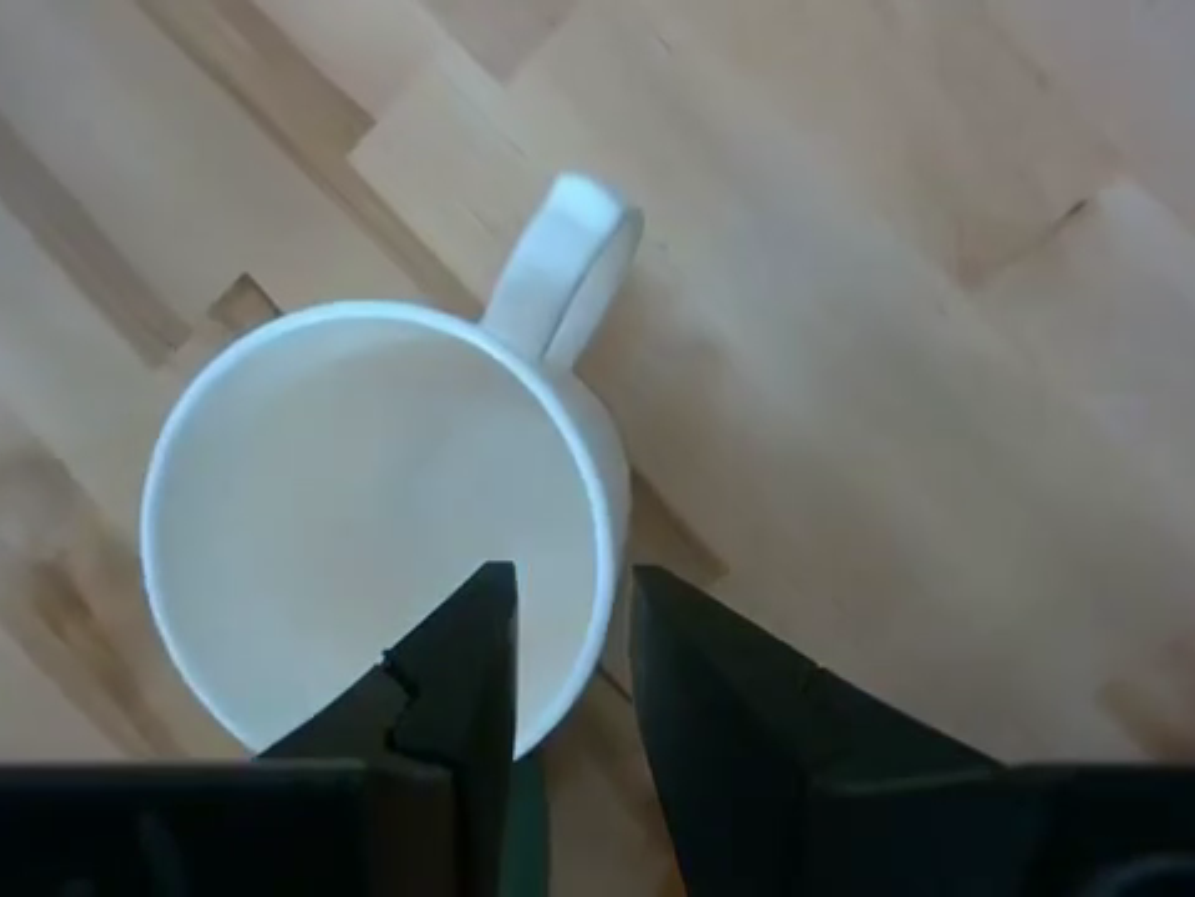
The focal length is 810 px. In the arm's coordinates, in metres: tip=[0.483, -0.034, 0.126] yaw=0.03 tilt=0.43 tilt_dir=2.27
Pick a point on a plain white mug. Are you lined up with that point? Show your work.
Plain white mug: pixel (369, 509)
Spot straight below the gripper: (656, 522)
Offset right in the picture: about -0.057 m
Offset up in the picture: about 0.007 m
Picture right, in the arm's axes = (cos(yaw), sin(yaw)) = (cos(0.03), sin(0.03)) = (1.000, 0.030)
Picture up, in the arm's axes = (-sin(yaw), cos(yaw)) = (-0.030, 1.000)
Move = offset right * picture right + offset up * picture up = -0.057 * (1.000, 0.030) + 0.007 * (-0.030, 1.000) = (-0.057, 0.005) m
Target = tip + move = (0.483, -0.034) + (-0.057, 0.005) = (0.426, -0.029) m
Distance to move = sqrt((-0.057)^2 + 0.005^2) = 0.057 m
Lined up (within 0.02 m)? 0.057 >= 0.02, so no
